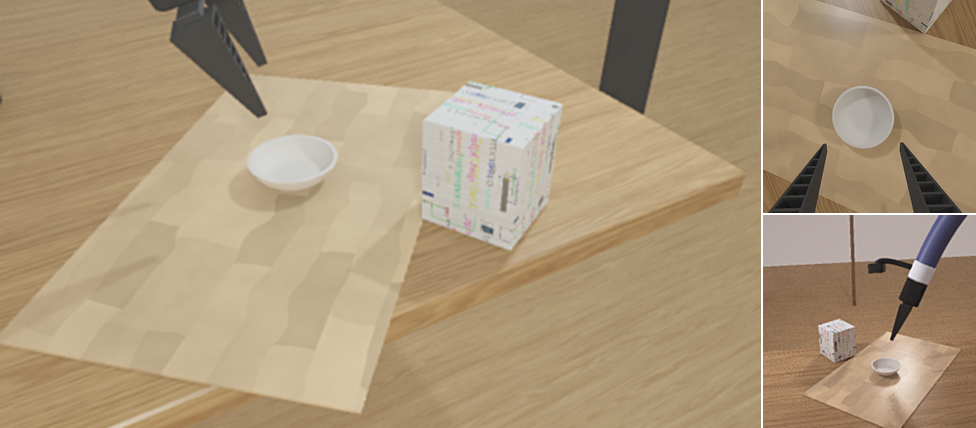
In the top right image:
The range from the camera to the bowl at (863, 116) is 259 millimeters.
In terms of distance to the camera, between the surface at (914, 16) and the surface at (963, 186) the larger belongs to the surface at (963, 186).
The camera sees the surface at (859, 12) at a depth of 256 millimeters.
